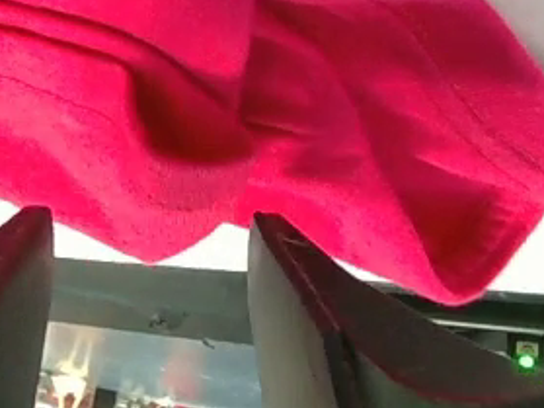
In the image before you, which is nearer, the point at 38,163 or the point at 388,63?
the point at 388,63

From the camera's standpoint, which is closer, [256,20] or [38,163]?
[256,20]

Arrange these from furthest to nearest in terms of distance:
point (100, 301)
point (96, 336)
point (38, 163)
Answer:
point (96, 336) → point (100, 301) → point (38, 163)

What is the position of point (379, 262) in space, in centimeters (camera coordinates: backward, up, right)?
(-17.3, -1.2, 2.3)

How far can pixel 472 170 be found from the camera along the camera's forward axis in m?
0.15

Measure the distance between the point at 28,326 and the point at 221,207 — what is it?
4.3 cm

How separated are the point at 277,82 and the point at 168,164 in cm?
2.4

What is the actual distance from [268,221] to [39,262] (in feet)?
0.14

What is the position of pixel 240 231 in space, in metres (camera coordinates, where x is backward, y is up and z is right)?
(-0.256, -0.009, -0.011)

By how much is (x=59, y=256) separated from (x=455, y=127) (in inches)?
9.35

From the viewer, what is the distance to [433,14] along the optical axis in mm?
119

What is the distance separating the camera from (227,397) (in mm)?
741

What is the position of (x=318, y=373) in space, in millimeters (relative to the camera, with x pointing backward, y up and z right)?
(-94, -20, 5)

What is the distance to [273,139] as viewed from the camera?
146mm

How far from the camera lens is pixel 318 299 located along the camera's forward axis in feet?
0.33

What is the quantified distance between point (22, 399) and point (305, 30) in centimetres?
7.5

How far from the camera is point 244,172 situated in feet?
0.47

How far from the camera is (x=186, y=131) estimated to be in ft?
0.45

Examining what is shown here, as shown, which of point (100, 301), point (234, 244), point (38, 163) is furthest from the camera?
point (100, 301)

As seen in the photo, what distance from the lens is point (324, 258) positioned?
116mm

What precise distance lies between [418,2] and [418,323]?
0.05 meters

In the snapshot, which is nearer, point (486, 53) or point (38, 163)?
point (486, 53)

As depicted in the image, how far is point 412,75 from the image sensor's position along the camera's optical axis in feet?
0.43
